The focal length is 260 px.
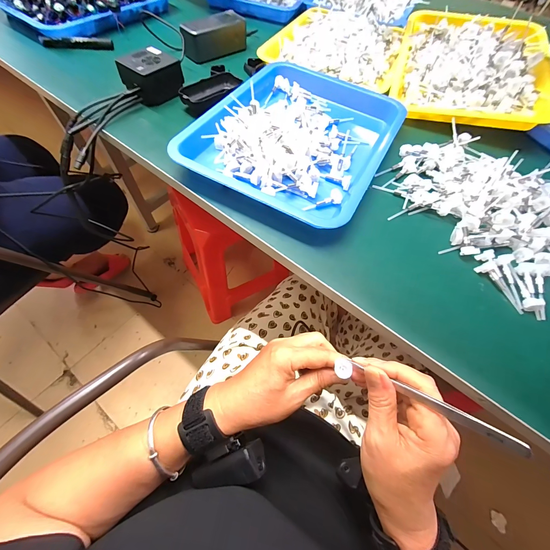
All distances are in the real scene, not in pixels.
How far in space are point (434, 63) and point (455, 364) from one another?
53.4cm

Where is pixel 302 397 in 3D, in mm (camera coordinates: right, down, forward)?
(27, 117, 249)

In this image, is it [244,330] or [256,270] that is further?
[256,270]

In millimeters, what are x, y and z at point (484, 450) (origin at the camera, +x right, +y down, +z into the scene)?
(643, 540, 802)

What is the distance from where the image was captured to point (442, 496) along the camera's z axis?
788 mm

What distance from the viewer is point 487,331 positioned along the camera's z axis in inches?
11.39

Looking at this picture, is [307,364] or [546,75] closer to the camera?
[307,364]

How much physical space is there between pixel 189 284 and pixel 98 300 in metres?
0.36

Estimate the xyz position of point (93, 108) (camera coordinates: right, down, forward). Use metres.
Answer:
(-0.297, -0.273, 0.427)

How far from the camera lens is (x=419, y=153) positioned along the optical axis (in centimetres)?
39.3

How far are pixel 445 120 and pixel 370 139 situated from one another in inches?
5.83

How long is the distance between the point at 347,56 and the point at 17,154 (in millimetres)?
973

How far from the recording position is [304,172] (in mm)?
366

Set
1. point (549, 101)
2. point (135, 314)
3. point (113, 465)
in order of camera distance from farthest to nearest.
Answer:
point (135, 314) > point (549, 101) > point (113, 465)

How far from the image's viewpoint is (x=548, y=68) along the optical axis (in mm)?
451

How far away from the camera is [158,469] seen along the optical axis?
240 mm

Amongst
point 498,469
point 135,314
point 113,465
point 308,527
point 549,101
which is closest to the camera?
point 113,465

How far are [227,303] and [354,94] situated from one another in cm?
70.4

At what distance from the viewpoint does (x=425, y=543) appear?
201mm

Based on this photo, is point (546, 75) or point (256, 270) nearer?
point (546, 75)

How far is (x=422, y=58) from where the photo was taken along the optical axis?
49.5 cm

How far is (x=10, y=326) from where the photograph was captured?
968 millimetres
